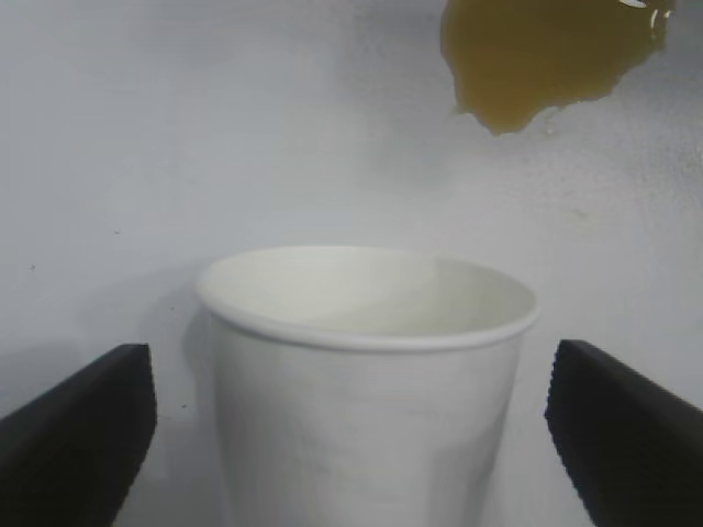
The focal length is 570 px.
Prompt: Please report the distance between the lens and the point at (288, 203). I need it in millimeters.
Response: Approximately 147mm.

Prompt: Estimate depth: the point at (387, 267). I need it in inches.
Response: It's roughly 5.8in from the lens.

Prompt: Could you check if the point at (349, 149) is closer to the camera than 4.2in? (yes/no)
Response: no

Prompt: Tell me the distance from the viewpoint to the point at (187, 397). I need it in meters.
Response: The camera is 0.152m from the point at (187, 397).

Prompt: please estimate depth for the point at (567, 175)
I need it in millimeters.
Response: That's 141mm.

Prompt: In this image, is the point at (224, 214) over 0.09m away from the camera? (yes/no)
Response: yes

